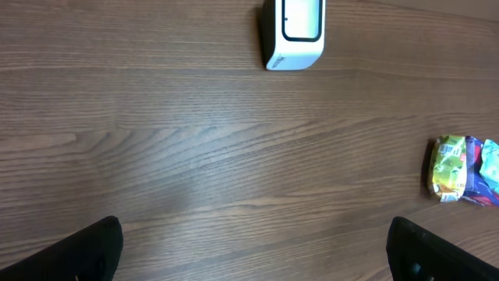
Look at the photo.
Give me the longest visible dimension of the green packet @ (447, 162). A rough figure will do. Write numbers in words.
Thirteen centimetres
Camera distance of the green packet @ (447, 162)? A rough figure will do. Write numbers in words.
Fifty-one centimetres
